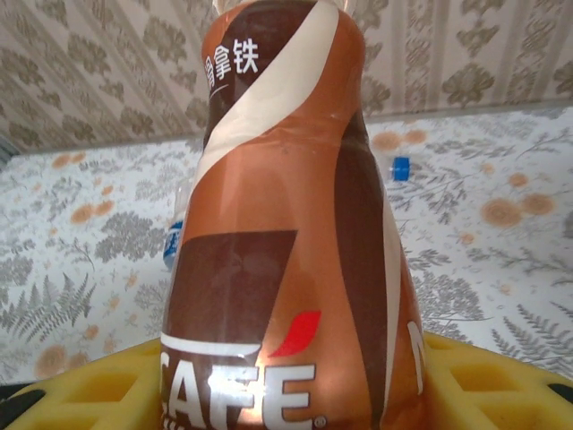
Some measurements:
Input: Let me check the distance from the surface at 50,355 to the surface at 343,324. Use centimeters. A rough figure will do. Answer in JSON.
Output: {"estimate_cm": 51}
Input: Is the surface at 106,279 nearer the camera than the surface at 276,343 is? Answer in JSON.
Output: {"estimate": false}
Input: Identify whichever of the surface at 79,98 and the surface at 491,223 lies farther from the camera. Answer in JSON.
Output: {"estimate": "surface at 79,98"}
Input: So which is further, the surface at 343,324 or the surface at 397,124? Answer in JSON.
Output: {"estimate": "surface at 397,124"}
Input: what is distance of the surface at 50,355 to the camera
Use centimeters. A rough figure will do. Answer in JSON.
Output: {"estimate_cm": 44}
